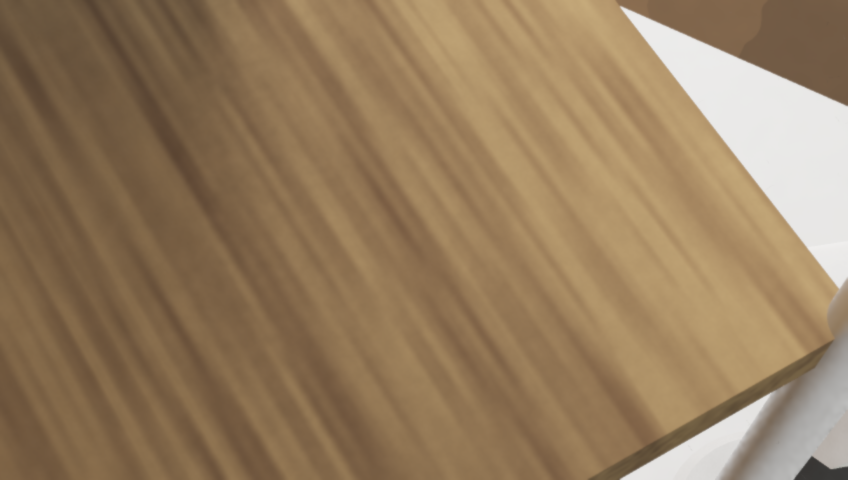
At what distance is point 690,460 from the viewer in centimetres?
62.2

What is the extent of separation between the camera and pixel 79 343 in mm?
340

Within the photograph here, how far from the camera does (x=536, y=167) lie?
14.49 inches

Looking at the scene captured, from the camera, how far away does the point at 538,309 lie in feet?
1.15

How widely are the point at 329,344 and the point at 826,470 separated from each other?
21.7 centimetres

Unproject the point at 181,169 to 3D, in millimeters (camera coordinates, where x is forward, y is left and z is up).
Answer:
(361, 52, 15)

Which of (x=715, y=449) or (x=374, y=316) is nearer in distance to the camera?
(x=374, y=316)

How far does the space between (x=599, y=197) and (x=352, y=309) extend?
0.198 feet

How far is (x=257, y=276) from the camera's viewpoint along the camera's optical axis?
350 mm

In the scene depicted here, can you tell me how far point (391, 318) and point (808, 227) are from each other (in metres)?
0.40

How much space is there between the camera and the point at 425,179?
1.196ft

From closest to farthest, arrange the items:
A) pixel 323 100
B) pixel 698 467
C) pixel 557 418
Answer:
pixel 557 418
pixel 323 100
pixel 698 467

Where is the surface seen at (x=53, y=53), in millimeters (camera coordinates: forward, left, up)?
(373, 82, 41)

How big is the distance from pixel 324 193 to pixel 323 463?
0.201ft

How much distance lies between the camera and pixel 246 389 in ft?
1.11

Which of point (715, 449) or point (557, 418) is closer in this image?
point (557, 418)

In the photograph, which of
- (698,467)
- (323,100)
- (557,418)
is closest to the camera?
(557,418)

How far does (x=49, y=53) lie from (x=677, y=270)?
146 millimetres

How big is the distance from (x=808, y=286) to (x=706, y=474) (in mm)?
269

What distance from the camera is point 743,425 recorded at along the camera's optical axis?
0.67 meters

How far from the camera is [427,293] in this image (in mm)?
351

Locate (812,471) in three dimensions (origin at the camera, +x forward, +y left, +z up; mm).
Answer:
(510, -118, -70)
